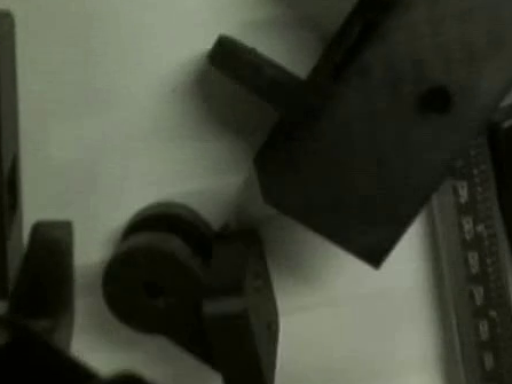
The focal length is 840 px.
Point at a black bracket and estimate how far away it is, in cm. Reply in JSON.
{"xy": [187, 275], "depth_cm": 19.5}
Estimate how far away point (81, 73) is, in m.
0.21
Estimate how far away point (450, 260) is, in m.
0.23
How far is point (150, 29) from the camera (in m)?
0.21
